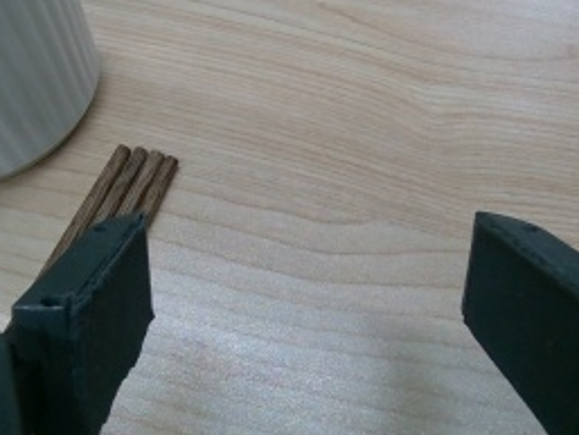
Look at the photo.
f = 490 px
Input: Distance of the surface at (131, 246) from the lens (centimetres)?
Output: 8.2 cm or so.
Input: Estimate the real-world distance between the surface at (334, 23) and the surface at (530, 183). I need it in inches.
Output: Around 3.7 in, point to point.
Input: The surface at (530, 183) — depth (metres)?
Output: Maybe 0.154 m.
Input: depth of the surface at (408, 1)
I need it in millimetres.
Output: About 199 mm.
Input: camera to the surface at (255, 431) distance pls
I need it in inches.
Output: Its depth is about 4.5 in.
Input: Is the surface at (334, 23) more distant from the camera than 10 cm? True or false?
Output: true
